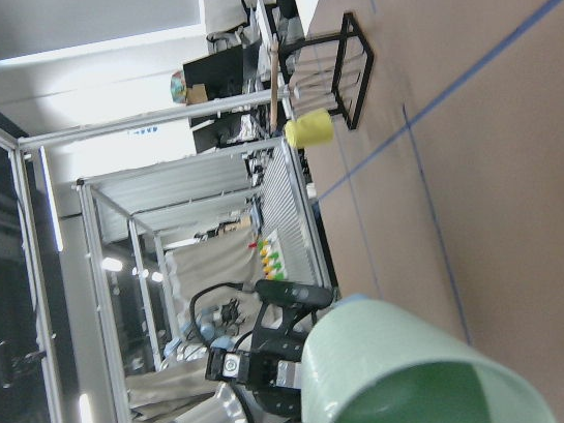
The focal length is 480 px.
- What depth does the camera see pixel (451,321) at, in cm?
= 82.8
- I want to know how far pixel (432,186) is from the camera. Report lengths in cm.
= 78.3
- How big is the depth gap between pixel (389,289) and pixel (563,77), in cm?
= 63.5
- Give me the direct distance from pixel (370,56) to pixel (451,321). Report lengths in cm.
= 49.5
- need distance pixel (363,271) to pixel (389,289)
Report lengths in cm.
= 17.2
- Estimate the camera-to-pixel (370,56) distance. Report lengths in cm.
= 88.8
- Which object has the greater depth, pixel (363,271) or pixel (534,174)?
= pixel (363,271)
